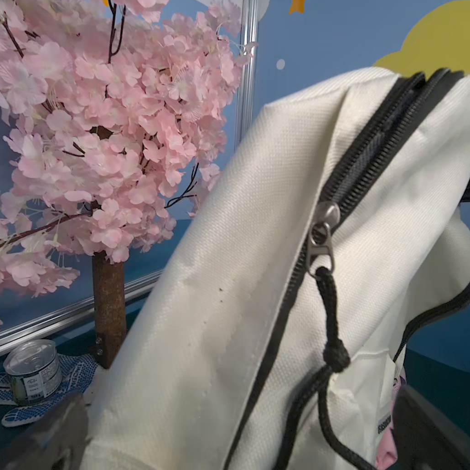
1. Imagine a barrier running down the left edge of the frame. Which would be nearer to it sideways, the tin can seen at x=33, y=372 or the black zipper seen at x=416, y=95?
the tin can
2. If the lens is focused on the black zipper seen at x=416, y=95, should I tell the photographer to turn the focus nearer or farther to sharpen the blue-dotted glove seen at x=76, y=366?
farther
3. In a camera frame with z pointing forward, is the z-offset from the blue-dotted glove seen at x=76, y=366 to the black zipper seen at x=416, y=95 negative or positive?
negative
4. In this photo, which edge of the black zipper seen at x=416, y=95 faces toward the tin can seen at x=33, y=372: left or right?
left
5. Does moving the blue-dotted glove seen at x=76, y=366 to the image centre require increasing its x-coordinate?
yes
